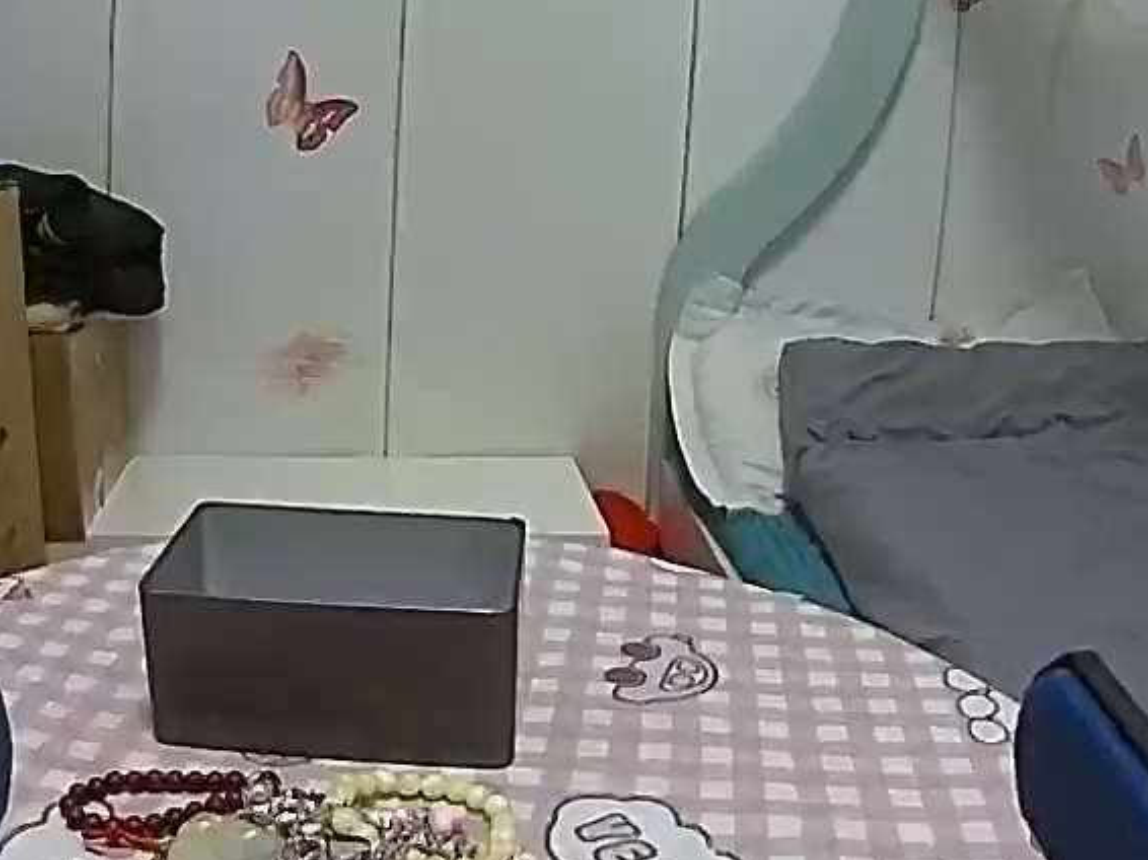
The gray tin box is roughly 13.9 centimetres across.
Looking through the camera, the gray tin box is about 44.5 centimetres away.
